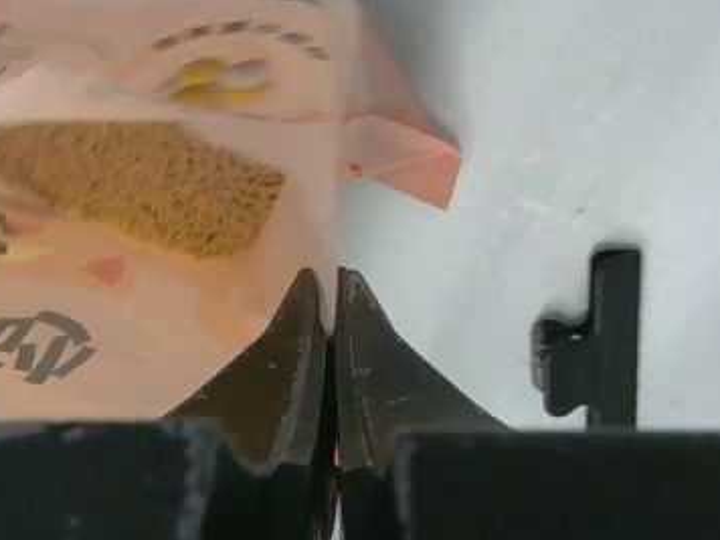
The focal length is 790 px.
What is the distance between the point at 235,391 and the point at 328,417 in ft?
0.036

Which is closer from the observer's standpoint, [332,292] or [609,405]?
[332,292]

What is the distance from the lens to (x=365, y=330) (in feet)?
0.358

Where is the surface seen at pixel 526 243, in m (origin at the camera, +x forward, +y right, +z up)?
(0.332, 0.069, 0.011)

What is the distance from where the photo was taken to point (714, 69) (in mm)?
290

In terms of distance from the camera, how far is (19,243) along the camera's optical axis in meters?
0.213

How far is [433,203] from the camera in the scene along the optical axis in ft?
1.077

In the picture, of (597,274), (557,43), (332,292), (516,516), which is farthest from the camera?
(597,274)

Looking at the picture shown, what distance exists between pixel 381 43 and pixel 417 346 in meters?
0.139

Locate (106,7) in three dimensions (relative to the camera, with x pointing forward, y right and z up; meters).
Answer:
(0.147, -0.049, 0.051)

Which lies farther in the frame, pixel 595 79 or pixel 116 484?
pixel 595 79

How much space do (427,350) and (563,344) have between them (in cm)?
6.0

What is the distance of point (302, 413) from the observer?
0.270ft

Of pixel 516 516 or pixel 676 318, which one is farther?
pixel 676 318

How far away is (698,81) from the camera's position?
0.293m

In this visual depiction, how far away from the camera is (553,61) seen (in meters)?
0.298

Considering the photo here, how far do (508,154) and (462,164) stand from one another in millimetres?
19

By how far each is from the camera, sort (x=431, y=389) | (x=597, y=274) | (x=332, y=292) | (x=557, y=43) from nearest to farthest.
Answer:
(x=431, y=389)
(x=332, y=292)
(x=557, y=43)
(x=597, y=274)

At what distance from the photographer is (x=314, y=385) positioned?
91 mm

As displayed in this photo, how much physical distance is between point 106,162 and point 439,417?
0.174 metres

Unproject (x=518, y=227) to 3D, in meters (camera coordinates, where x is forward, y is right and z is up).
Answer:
(0.330, 0.066, 0.018)

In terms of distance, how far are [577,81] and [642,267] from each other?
0.272 feet

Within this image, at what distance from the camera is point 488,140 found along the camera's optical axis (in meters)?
0.316
